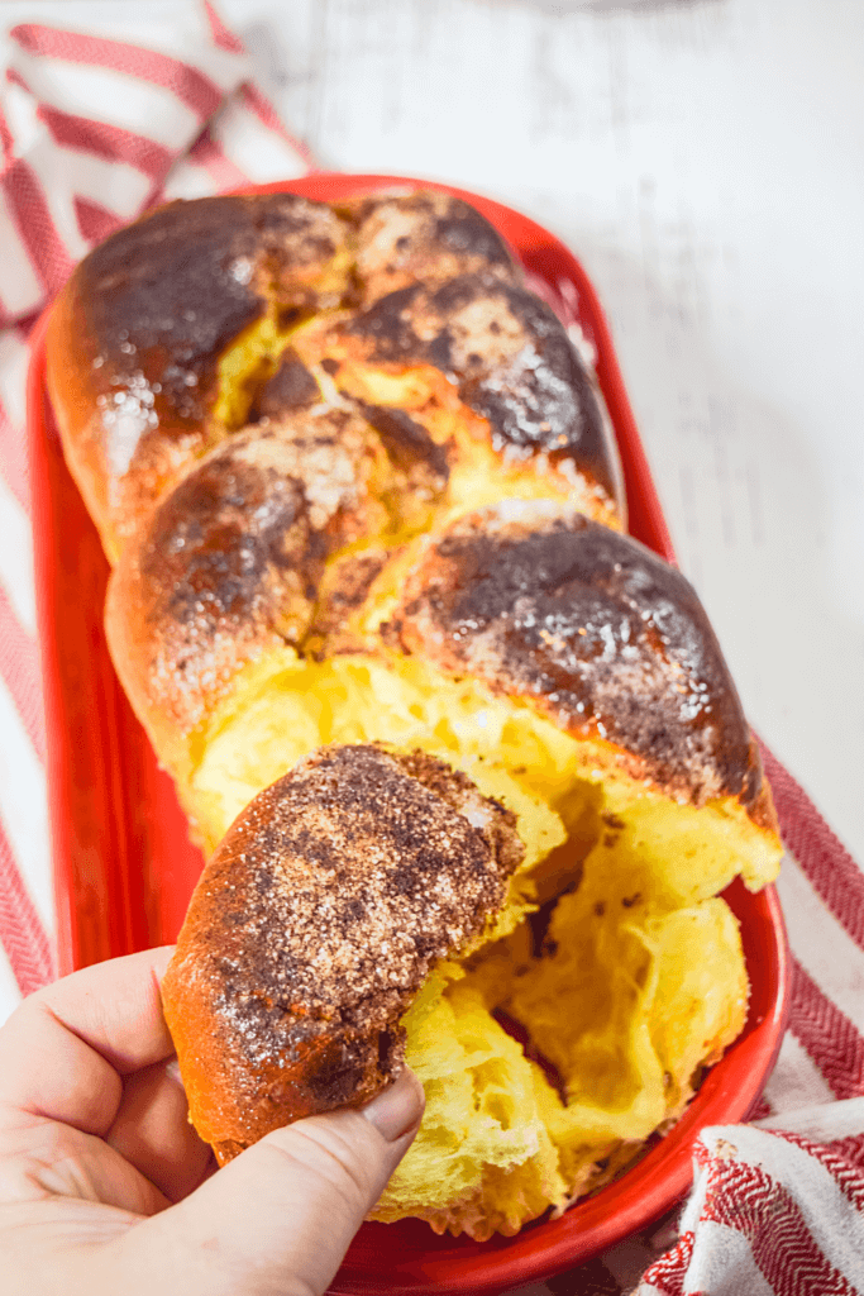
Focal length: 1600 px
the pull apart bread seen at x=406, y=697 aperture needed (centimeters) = 10.5
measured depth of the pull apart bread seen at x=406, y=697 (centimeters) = 30.6
